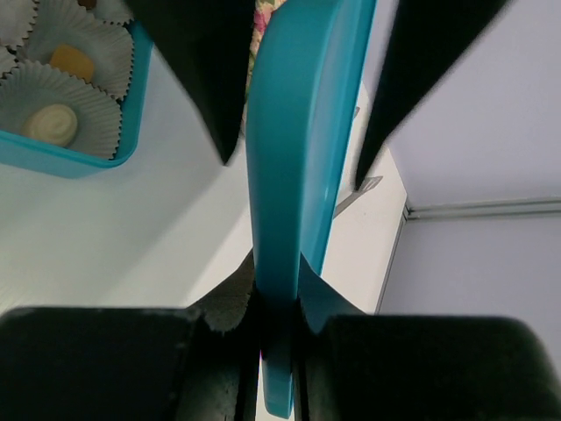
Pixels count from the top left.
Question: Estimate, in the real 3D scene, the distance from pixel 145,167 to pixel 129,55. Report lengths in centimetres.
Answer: 8.7 centimeters.

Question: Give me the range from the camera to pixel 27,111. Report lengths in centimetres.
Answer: 21.4 centimeters.

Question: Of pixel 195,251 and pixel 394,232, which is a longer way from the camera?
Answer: Pixel 394,232.

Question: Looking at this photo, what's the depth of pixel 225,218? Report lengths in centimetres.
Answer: 35.5 centimeters.

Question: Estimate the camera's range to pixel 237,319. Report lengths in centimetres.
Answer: 7.1 centimeters.

